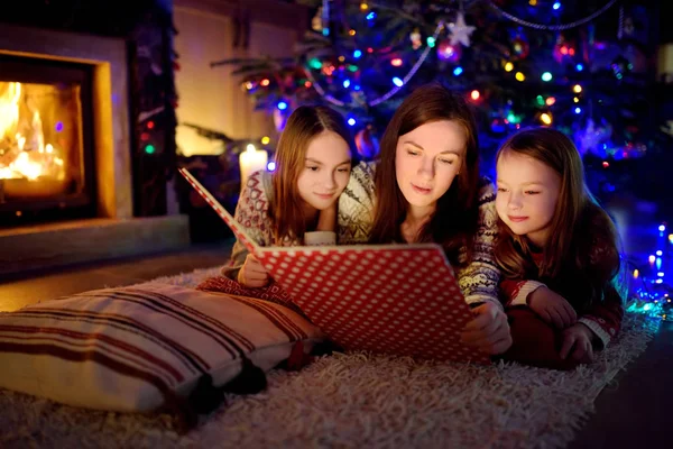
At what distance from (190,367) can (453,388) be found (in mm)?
500

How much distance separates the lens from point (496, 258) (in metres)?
1.39

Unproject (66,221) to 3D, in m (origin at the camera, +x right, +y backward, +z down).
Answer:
(-1.30, -2.66, -0.01)

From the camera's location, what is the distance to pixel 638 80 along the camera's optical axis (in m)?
2.73

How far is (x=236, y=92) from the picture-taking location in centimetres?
400

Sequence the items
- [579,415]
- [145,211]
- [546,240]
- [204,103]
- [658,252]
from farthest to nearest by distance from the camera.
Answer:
1. [204,103]
2. [145,211]
3. [658,252]
4. [546,240]
5. [579,415]

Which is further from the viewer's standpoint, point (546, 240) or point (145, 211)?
point (145, 211)

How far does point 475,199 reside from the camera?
144cm

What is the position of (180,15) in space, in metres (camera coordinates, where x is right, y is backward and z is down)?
(-1.02, -3.59, -1.36)

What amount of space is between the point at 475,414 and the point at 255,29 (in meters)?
3.63

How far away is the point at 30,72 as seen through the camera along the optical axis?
2398 millimetres

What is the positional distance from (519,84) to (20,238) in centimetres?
225

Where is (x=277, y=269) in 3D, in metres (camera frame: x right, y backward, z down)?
(-0.11, -1.01, 0.08)

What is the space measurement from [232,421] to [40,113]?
216 centimetres

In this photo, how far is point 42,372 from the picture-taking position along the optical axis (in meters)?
1.03

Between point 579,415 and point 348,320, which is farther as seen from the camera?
point 348,320

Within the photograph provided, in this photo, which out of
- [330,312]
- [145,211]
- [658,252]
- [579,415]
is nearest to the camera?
[579,415]

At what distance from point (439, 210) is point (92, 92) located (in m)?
2.03

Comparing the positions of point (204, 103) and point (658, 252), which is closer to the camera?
point (658, 252)

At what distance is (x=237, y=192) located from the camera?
9.99ft

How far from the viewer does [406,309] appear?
40.6 inches

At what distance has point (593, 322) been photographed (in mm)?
1270

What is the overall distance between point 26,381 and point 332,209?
821mm
